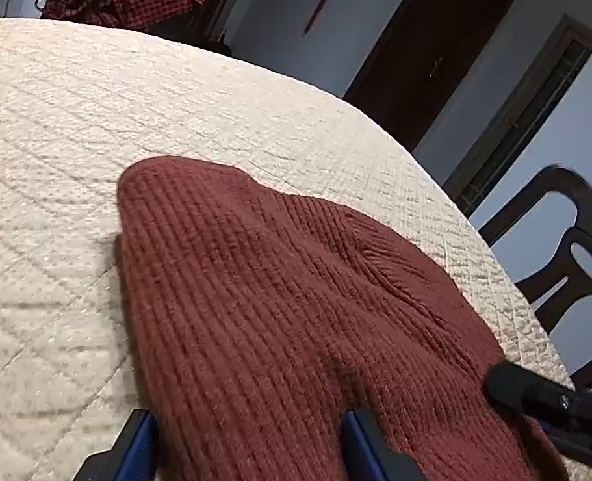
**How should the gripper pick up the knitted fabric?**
Pinch a fold and lift gently.

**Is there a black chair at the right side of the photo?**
Yes, part of a black chair can be seen on the right.

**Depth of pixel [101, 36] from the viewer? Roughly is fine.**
Maybe 398 mm.

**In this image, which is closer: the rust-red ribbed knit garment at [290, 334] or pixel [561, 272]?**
The rust-red ribbed knit garment at [290, 334] is the nearer one.

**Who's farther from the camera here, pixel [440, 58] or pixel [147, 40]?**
Pixel [440, 58], it's more distant.

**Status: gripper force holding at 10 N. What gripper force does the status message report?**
10 N

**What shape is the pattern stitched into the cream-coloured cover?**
The stitching forms diamond shapes.

